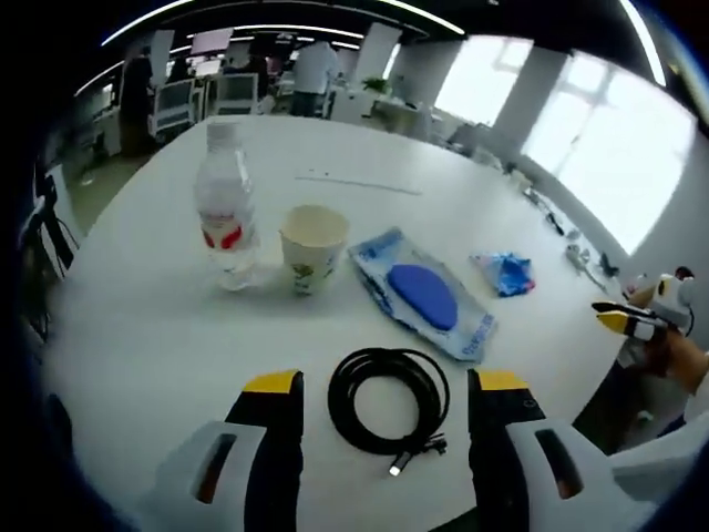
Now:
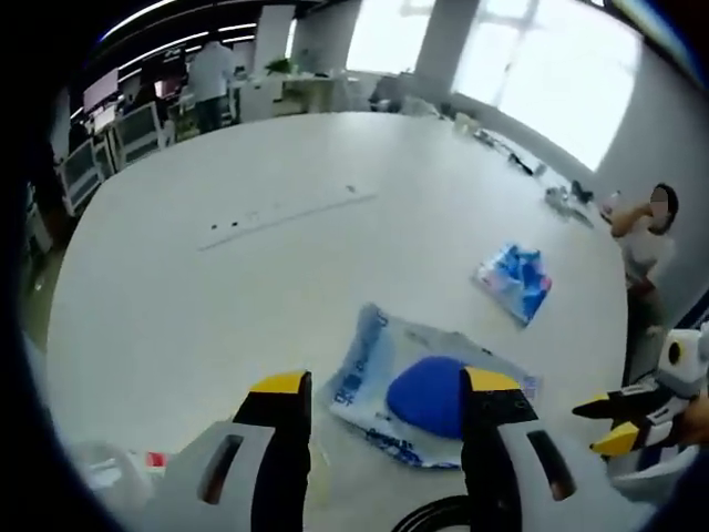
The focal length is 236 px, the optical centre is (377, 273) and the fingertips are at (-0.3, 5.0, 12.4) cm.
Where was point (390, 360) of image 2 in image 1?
[396, 255]
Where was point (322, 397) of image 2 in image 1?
[352, 249]
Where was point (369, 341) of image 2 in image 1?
[389, 241]
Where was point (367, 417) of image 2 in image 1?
[372, 271]
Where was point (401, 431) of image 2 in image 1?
[388, 290]
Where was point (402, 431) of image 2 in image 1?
[389, 291]
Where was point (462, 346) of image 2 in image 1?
[445, 271]
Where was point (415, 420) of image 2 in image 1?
[401, 291]
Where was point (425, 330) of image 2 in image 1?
[424, 254]
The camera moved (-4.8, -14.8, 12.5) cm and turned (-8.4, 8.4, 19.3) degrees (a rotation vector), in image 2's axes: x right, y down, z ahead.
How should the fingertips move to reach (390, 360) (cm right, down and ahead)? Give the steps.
In image 1: (396, 255)
Lens distortion: small
With the camera's turn undone = (396, 255) rotated by (8.4, -8.4, -19.3) degrees = (349, 221)
Shift in y = 221 - 360 = -139 px
Pixels from centre = 221 - 273 = -52 px
Depth = (focal length · move down - pixels from centre · move ahead) / shift = (236 · (-14.8) - (-52) · 12.5) / (-139) = (-3492.8 - (-650)) / (-139) = -2842.8 / (-139) = 20.5 cm
Right of the camera ≈ 1.2 cm
Down from the camera ≈ 7.9 cm
Offset = (right, down, depth) - fingertips = (1.2, 7.9, 20.5) - (-0.3, 5.0, 12.4) = (1.5, 2.9, 8.1) cm
Between the fingers? no
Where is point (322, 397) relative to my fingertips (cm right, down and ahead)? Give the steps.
In image 1: (352, 249)
Lens distortion: too large to triangulate
Depth ≈ 16.1 cm
Right of the camera ≈ -4.2 cm
Down from the camera ≈ 9.5 cm
Offset = (right, down, depth) - fingertips = (-4.2, 9.5, 16.1) - (-0.3, 5.0, 12.4) = (-3.9, 4.5, 3.7) cm
Between the fingers? no
